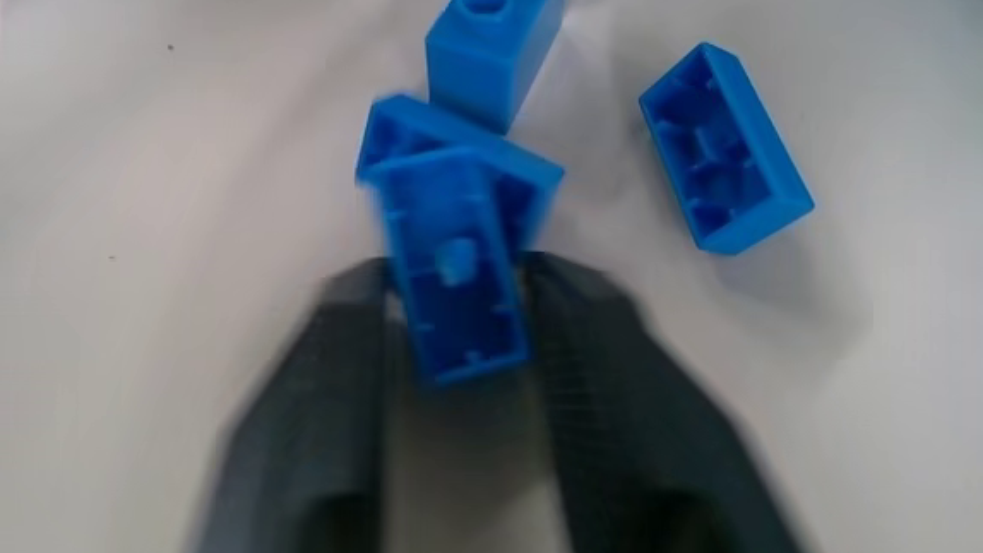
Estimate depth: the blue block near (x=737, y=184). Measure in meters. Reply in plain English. The estimated depth of the blue block near (x=737, y=184) from the camera is 0.10 m.
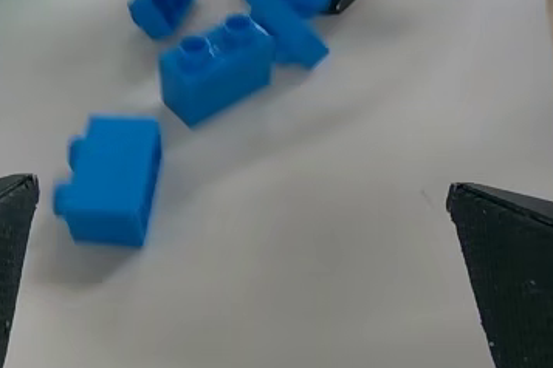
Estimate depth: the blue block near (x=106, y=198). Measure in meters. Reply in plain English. The estimated depth of the blue block near (x=106, y=198) from the camera is 0.16 m.
